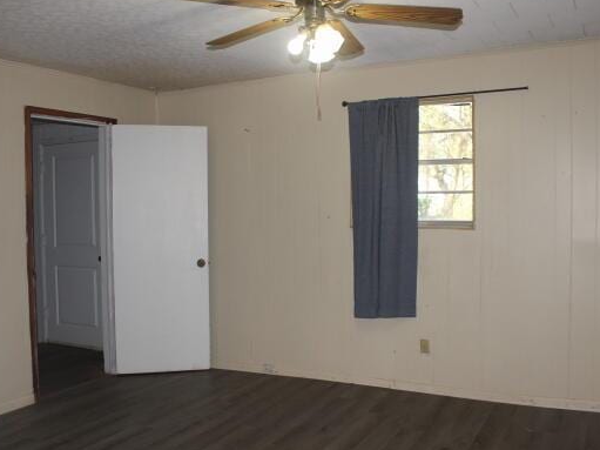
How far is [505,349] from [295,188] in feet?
6.65

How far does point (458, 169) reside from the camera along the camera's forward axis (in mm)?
4197

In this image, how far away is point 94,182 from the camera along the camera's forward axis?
585 centimetres

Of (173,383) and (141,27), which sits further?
(173,383)

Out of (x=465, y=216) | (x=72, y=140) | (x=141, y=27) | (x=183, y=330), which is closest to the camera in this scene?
(x=141, y=27)

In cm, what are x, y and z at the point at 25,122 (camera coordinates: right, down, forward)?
(-198, -74, 429)

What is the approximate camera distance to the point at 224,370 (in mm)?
5025

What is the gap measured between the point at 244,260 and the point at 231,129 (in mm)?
1133

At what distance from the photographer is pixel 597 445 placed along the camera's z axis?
324 cm

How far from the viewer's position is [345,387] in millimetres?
4448

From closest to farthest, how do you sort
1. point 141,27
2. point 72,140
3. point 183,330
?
point 141,27
point 183,330
point 72,140

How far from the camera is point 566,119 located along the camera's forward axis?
12.6 ft

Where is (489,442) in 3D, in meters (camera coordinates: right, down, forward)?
(1.10, 1.27, 3.34)

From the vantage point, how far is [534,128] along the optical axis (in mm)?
3924

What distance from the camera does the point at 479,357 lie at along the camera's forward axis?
4085 mm

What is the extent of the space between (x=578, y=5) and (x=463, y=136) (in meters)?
1.24

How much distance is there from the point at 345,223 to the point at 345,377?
1.22m

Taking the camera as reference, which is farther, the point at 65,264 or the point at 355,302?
the point at 65,264

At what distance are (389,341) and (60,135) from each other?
394 centimetres

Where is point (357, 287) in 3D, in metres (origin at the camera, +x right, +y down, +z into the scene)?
(0.44, 0.47, 4.41)

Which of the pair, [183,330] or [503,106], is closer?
[503,106]

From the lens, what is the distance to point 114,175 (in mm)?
4888

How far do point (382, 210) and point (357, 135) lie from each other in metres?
0.61
